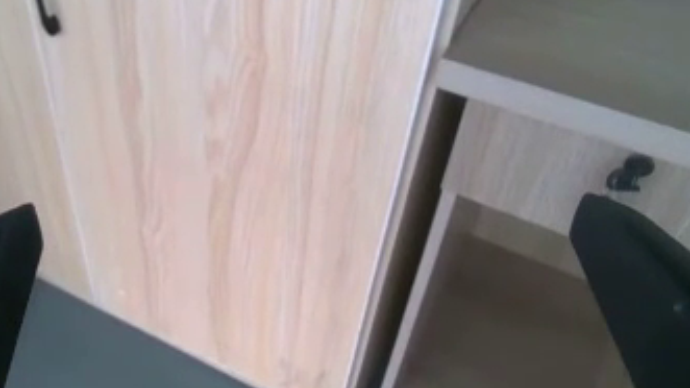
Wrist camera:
nearest pick (point (132, 170), point (134, 316)) = point (132, 170)
point (103, 247) z distance from camera (m) = 0.969
direct distance point (134, 316)–point (628, 178) (m) = 0.757
